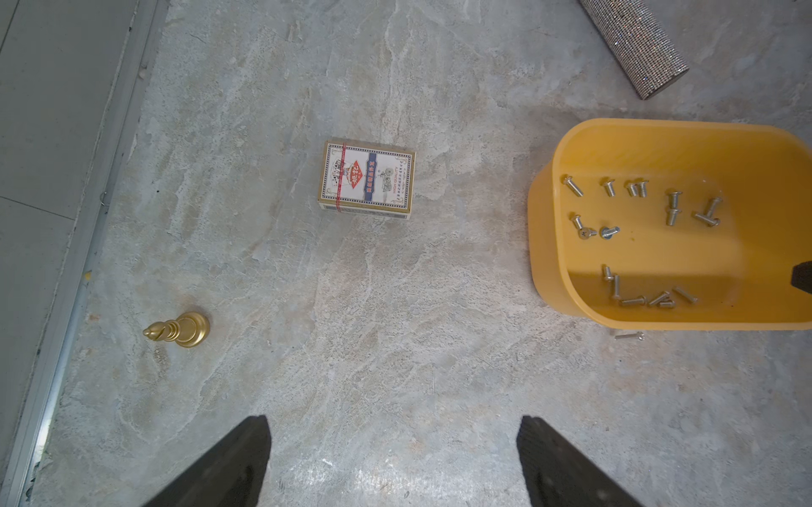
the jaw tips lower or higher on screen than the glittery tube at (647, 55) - Lower.
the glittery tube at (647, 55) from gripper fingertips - 41 cm.
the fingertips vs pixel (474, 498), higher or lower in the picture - Higher.
